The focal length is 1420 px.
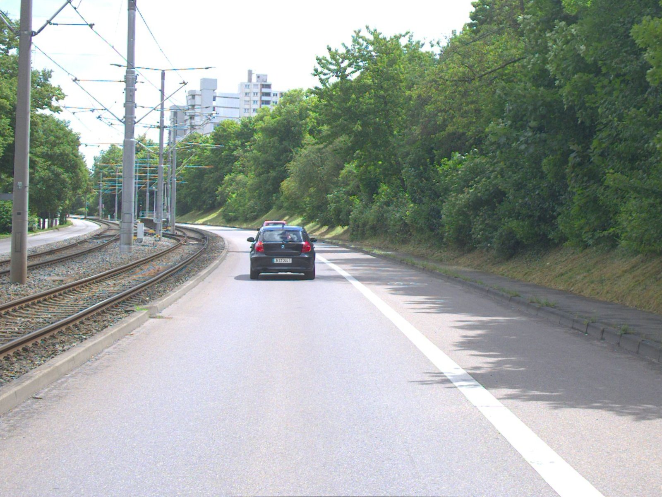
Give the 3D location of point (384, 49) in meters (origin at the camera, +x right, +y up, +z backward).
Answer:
(2.65, 9.83, -70.47)

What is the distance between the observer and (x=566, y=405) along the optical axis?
1220 cm

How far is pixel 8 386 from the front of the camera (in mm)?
12695

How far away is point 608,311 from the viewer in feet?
75.5

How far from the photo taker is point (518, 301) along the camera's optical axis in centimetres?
2748

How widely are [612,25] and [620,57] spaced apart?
32.3 inches

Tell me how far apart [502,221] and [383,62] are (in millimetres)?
31178

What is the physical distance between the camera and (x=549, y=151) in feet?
120

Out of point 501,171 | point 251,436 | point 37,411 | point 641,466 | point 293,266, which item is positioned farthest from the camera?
point 501,171

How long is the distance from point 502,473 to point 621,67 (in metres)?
20.0

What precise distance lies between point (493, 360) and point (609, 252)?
1642 cm

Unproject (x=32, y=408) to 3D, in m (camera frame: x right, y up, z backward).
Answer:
(-2.40, -1.28, -11.43)

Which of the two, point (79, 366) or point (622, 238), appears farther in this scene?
point (622, 238)

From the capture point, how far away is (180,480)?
846 cm

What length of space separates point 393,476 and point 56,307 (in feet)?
59.7

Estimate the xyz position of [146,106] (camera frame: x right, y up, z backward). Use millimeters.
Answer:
(-7682, 5870, -58996)

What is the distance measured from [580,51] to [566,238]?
231 inches

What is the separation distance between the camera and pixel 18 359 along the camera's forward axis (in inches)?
636

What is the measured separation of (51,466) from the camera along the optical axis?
8.86 metres

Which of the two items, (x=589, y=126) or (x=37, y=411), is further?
(x=589, y=126)

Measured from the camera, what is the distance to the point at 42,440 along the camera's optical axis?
388 inches

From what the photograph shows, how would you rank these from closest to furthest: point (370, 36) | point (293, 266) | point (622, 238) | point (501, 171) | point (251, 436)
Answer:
point (251, 436) → point (622, 238) → point (293, 266) → point (501, 171) → point (370, 36)

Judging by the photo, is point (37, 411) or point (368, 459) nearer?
point (368, 459)
